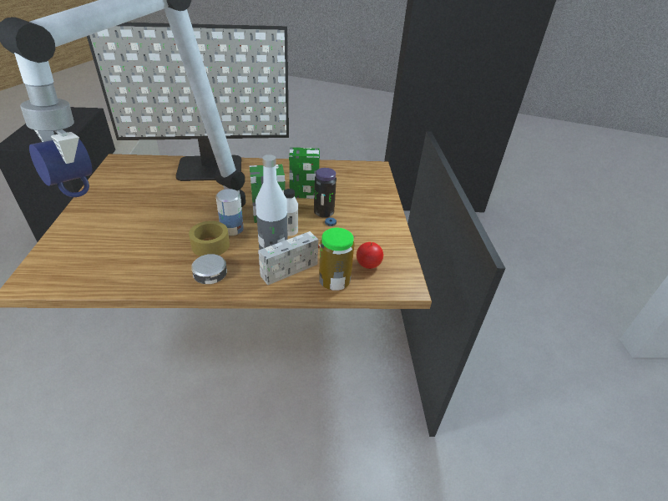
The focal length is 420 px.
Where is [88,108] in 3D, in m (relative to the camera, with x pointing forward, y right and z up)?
(2.048, -1.201, 0.691)

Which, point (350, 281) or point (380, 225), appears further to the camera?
point (380, 225)

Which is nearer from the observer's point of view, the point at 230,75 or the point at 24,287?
the point at 24,287

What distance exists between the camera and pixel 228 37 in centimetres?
124.6

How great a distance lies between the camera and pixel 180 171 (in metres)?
1.460

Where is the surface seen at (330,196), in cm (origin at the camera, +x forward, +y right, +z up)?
(125.8, -1.1, 16.2)

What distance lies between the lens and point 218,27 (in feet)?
4.017

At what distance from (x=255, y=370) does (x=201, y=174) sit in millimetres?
778

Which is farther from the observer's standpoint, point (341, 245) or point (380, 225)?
point (380, 225)

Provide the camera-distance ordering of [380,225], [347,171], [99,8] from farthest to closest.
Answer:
[347,171], [380,225], [99,8]

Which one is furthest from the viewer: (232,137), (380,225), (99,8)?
(232,137)

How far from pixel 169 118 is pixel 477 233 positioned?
1.025 m

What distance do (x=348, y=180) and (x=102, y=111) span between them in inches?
54.69

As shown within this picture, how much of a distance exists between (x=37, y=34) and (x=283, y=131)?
81.5cm

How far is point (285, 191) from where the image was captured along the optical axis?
1158mm

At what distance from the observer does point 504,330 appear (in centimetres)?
188.3

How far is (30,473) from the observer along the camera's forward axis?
1.317 meters

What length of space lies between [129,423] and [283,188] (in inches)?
39.23

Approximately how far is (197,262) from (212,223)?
6.04 inches

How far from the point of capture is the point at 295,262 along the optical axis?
42.35 inches

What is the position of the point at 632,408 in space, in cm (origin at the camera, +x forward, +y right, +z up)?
(161.1, 114.7, -60.8)

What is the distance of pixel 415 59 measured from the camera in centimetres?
202.7

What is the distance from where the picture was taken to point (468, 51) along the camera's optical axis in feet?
6.607
